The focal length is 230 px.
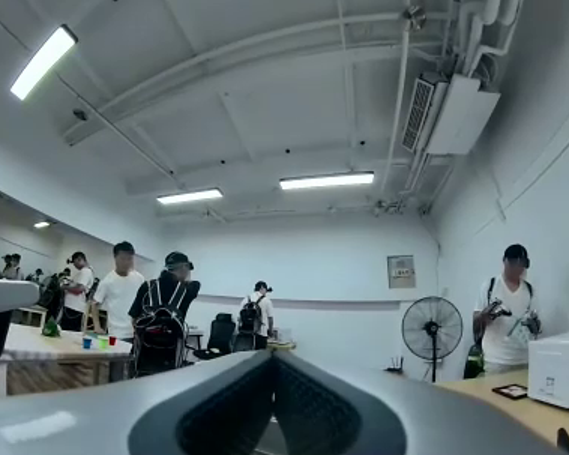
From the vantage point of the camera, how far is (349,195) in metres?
4.023

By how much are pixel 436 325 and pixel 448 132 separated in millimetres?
2354

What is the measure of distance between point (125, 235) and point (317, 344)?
14.242 ft

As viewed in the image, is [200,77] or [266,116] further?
[266,116]

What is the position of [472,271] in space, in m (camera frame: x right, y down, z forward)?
(2.482, 0.553, 2.488)

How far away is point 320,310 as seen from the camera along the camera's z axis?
387.6 centimetres

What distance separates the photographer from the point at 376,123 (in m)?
2.711

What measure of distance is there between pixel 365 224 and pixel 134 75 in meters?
4.289

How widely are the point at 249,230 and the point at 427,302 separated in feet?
11.305

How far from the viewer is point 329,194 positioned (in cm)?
406.1

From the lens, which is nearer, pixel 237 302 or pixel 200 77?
pixel 200 77

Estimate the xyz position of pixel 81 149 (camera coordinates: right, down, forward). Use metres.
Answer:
(-3.590, -1.435, 3.070)

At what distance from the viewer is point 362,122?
271.8 centimetres

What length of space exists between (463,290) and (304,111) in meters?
3.244

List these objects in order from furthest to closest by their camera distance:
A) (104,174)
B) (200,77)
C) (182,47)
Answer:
(104,174) → (200,77) → (182,47)

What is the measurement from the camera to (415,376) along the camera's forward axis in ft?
9.957

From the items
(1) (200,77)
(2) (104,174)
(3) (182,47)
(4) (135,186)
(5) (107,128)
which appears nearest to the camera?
(3) (182,47)

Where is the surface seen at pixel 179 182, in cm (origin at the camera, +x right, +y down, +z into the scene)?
(-179.2, -78.3, 360.7)

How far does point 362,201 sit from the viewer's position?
4070mm

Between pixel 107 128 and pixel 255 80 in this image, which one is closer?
pixel 255 80

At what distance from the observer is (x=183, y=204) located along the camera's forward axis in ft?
15.603

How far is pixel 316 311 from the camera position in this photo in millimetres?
3889

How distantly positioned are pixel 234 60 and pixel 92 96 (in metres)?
2.092
